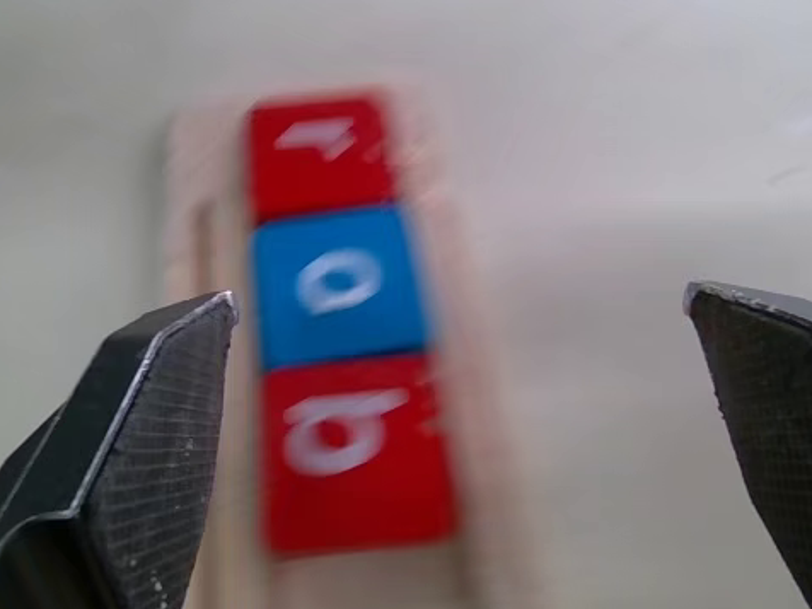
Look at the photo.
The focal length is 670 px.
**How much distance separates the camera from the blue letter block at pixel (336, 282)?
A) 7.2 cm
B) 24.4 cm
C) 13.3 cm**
C

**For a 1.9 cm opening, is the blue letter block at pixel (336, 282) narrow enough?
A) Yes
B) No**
B

